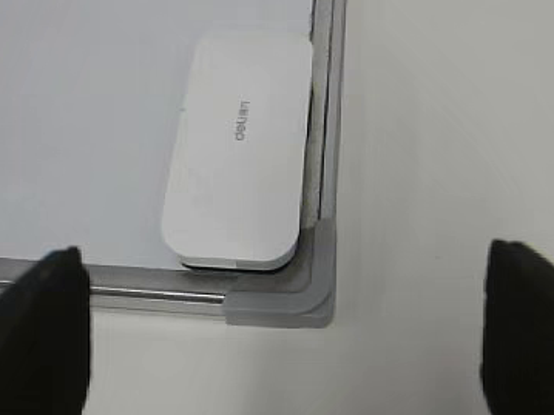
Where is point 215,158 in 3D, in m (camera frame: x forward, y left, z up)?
(0.357, 0.029, 0.023)

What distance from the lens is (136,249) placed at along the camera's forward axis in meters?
0.355

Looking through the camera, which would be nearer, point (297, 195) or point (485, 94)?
point (297, 195)

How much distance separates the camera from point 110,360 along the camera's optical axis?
337 mm

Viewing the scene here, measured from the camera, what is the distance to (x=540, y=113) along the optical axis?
390 mm

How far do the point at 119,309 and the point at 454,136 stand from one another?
0.185 metres

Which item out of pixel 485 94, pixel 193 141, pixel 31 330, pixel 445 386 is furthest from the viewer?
pixel 485 94

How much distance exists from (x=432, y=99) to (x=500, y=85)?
3.8 centimetres

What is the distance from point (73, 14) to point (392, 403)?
0.277 metres

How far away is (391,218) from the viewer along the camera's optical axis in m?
0.364

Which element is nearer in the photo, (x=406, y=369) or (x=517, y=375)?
(x=517, y=375)

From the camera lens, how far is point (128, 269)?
348 mm

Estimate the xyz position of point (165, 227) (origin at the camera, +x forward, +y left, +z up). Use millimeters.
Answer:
(335, 49, -9)

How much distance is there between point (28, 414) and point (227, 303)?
236 mm

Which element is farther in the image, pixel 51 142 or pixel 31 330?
pixel 51 142

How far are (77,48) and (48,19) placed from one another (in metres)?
0.031

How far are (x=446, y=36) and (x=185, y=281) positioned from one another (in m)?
0.203

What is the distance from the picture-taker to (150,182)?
0.373 metres

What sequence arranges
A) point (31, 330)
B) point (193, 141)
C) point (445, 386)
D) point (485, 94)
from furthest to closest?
point (485, 94)
point (193, 141)
point (445, 386)
point (31, 330)

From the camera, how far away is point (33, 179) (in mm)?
377

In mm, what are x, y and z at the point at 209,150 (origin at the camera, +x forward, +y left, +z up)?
(359, 32, 27)

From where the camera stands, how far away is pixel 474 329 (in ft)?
1.101

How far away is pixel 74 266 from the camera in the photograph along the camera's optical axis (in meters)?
0.113
